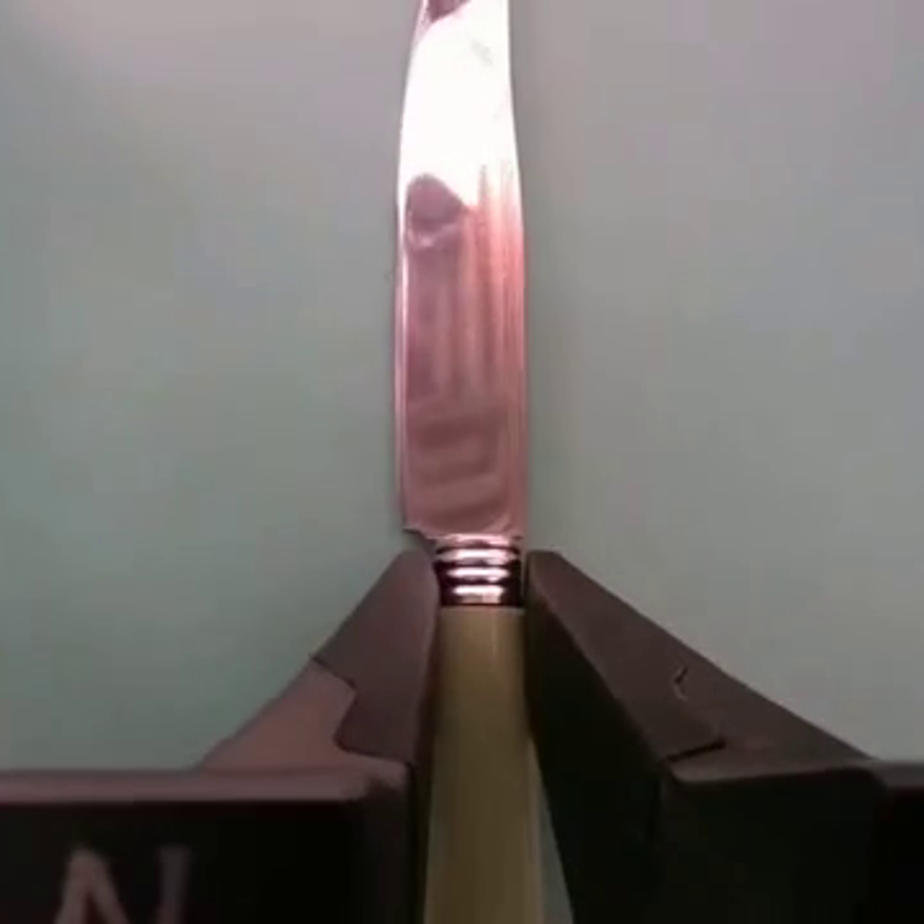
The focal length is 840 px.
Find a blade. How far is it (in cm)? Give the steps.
Location: (458, 145)
Endpoints: (399, 269), (522, 269)
Apparent size = 522 − 399 = 123 px
True size ≈ 1.5 cm
Distance = focal length × true size / apparent size = 840 × 1.5 / 123 = 10.2 cm
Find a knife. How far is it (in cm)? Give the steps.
Location: (463, 401)
Endpoints: (398, 464), (523, 460)
Apparent size = √((523 − 398)² + (464 − 460)²) = 125 px
True size ≈ 1.5 cm
Distance = focal length × true size / apparent size = 840 × 1.5 / 125 = 10.1 cm
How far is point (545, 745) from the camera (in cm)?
9.2
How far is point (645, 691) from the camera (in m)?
0.071
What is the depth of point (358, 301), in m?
0.105
